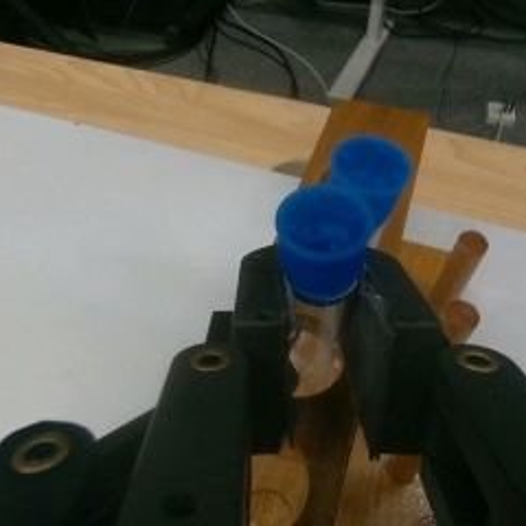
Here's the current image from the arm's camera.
is the blue cap seen at column 323, row 213 thinner than 29 mm across
Answer yes or no.
=> Yes
how long the blue cap seen at column 323, row 213 in real life
In millimeters, please. Digits only.
=> 19
